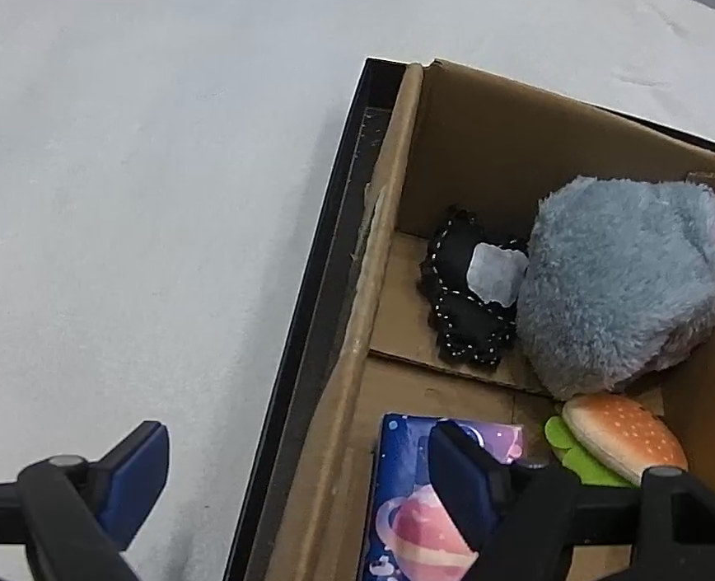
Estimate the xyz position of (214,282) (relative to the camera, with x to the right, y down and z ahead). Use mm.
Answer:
(-60, -3, 254)

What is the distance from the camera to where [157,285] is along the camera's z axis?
0.25 metres

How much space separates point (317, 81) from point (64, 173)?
155 millimetres

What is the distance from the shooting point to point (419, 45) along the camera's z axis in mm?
387

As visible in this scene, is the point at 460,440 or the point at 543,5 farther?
the point at 543,5

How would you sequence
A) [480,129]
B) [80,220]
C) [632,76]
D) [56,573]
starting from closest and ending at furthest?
[56,573], [480,129], [80,220], [632,76]

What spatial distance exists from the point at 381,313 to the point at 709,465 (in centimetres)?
13.6

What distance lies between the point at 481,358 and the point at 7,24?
0.40 m

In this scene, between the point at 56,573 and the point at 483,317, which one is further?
the point at 483,317

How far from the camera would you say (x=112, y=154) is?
29.4 centimetres

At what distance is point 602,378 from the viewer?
18.8 cm

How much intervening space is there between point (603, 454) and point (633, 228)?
73 millimetres

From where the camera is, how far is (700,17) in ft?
1.62

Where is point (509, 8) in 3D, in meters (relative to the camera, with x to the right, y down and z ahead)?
(0.124, -0.220, 0.440)

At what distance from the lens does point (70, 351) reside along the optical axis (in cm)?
22.6

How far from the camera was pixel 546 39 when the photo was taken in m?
0.42

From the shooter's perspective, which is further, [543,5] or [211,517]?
[543,5]

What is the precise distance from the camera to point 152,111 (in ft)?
1.04

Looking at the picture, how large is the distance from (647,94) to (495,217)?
24.1cm

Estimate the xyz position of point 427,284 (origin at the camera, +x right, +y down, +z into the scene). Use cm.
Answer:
(2.7, -0.2, 23.7)

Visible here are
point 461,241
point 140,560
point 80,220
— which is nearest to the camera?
point 140,560

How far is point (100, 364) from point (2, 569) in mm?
90

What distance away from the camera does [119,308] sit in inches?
9.48
